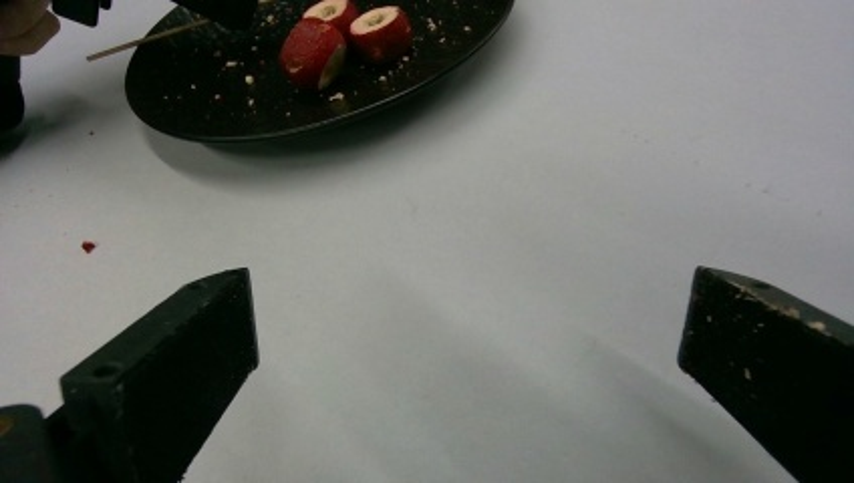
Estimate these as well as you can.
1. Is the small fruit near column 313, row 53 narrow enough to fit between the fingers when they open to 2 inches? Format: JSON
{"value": true}
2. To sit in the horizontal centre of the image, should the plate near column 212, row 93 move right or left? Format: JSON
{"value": "right"}
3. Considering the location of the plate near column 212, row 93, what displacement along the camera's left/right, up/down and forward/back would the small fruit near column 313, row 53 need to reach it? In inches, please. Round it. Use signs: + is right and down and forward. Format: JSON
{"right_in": -2, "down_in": 0, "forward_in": 1}
